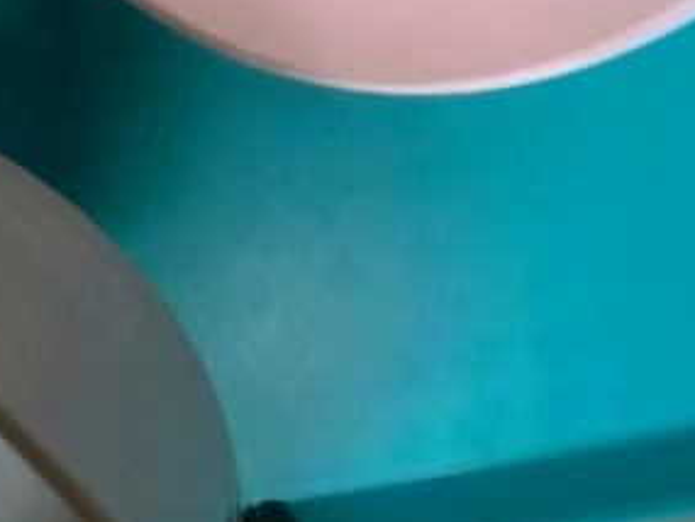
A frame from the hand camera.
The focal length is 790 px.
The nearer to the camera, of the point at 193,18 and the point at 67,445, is the point at 67,445.
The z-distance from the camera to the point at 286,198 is 6 inches.
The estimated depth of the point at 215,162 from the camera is 6 inches.
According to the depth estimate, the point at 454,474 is 8 inches from the camera.
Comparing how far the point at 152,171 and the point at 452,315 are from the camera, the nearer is the point at 152,171.
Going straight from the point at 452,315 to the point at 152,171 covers 3 inches.
